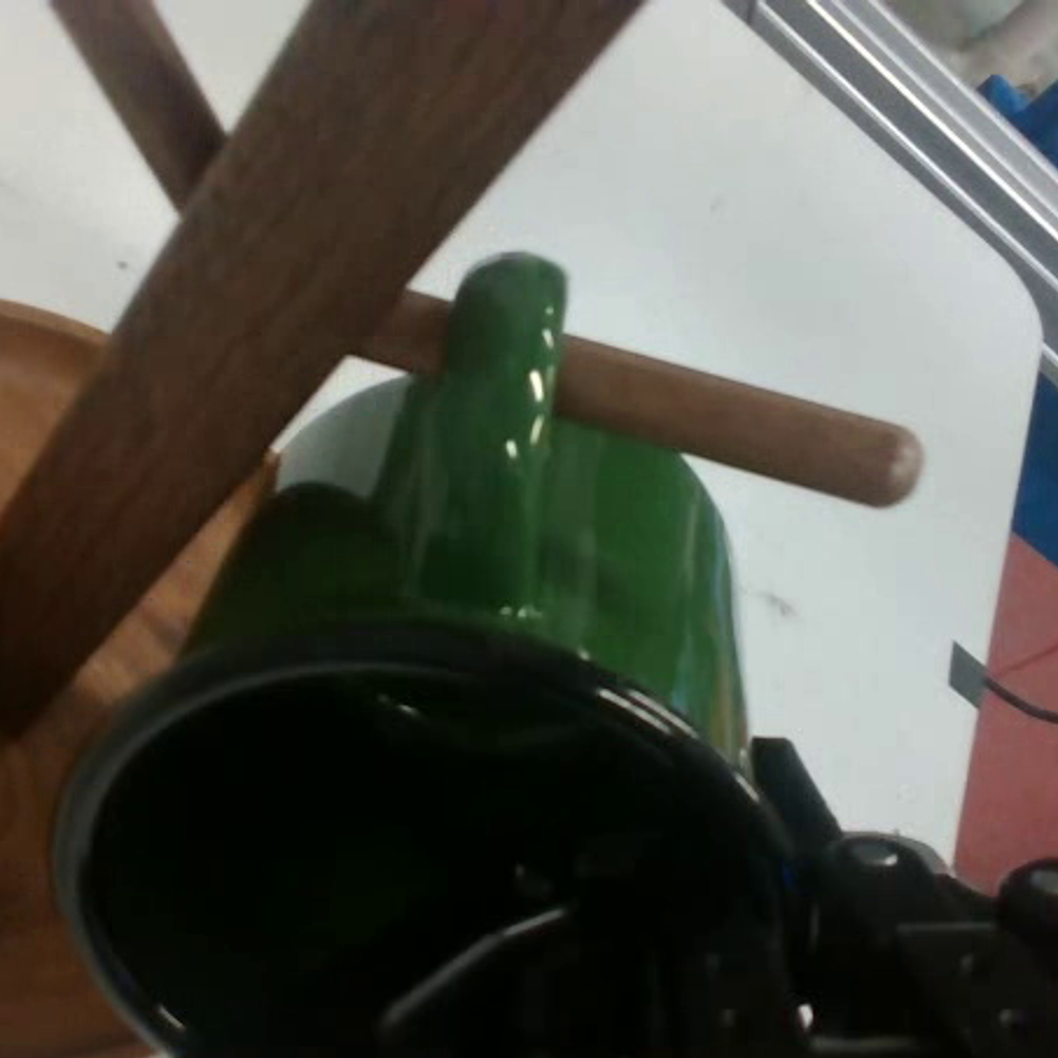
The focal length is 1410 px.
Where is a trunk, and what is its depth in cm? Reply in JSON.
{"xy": [279, 304], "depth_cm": 15.3}
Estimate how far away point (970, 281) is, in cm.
53.3
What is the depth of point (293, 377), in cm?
16.0
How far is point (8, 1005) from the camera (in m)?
0.231
